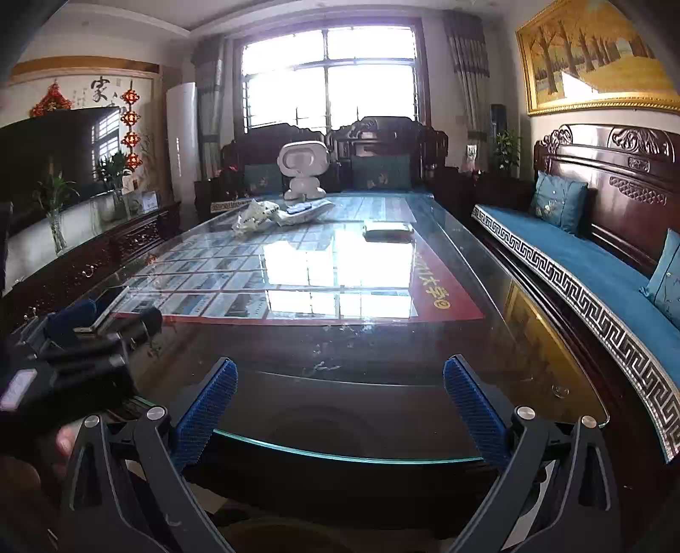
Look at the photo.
> i need the depth for the surface at (258,302)
Close to 14.8 inches.
> For the log: distance between the surface at (347,205) and the surface at (246,243)?
That's roughly 20.4 inches.
> At which pixel can you see the crumpled trash, and how far away, in inches?
(254,217), 28.2 inches
